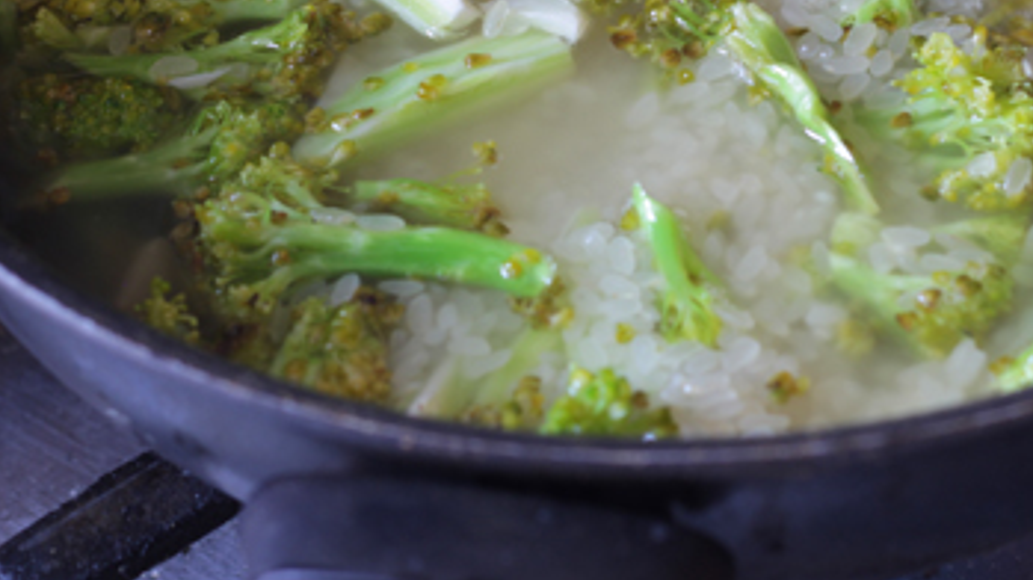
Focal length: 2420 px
[request] Need to know how long the broccoli floret @ x=315, y=250 is before moving on. Tell me briefly.
[reply] I'd put the broccoli floret @ x=315, y=250 at 2.1 inches.
[request] Estimate the distance between the camera and the broccoli floret @ x=315, y=250. Tell me briefly.
[reply] It's about 14.3 inches away.
